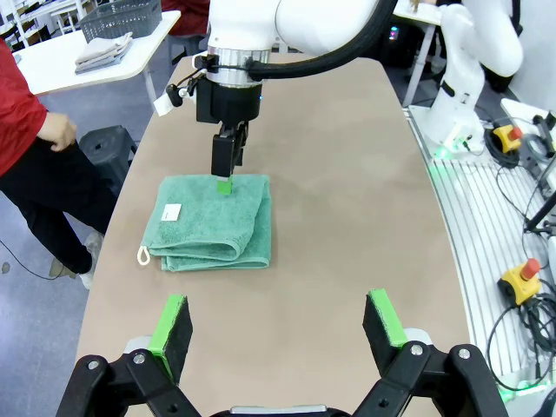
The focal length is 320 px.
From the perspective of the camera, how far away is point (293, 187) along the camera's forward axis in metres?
0.559

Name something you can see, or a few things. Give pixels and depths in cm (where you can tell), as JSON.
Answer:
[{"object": "white side table", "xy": [96, 77], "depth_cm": 82.2}, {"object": "dark mesh basket", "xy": [131, 17]}, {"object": "folded pale blue-grey towel", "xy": [102, 51], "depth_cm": 82.4}]

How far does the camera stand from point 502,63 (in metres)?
0.497

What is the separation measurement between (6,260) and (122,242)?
1664 millimetres

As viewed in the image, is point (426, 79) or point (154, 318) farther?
point (426, 79)

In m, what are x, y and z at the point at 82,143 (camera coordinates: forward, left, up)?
(1.325, 0.961, 0.351)

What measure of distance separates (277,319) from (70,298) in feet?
4.561

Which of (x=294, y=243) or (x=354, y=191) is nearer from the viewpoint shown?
(x=294, y=243)

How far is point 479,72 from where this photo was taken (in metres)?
0.634

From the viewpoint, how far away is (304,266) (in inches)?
18.60

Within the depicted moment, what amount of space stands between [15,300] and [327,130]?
1.798m

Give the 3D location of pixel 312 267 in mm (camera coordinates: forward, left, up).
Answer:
(471, -54, -79)

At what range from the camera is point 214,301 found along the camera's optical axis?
43.7 cm

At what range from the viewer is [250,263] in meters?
0.469

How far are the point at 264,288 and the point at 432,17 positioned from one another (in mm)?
1901

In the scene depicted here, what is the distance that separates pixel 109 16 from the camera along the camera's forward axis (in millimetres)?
907

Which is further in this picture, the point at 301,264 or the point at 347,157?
the point at 347,157

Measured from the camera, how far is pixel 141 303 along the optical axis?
0.430 metres
